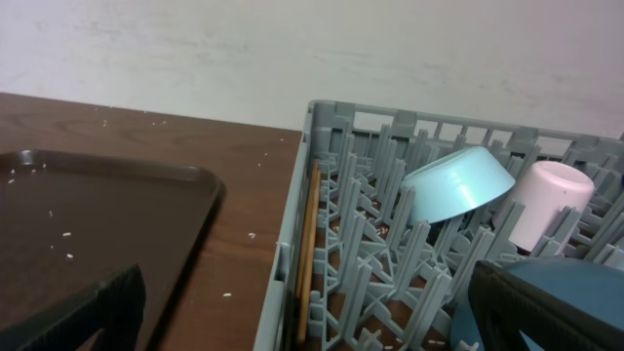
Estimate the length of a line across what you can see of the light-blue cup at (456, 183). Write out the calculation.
Actual span: about 9.0 cm
Opposite edges: (415, 201), (500, 165)
Span in the image = sqrt((500 - 415)^2 + (201 - 165)^2) = 92 px
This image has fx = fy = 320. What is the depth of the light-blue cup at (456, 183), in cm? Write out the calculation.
Depth = focal length * actual span / span in the image = 320 * 9.0 / 92 = 31.3 cm
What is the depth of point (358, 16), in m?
0.51
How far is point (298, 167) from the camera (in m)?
0.29
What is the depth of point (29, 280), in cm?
26.9
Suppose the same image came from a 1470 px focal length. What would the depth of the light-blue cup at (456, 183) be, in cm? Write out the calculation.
Depth = focal length * actual span / span in the image = 1470 * 9.0 / 92 = 143.8 cm
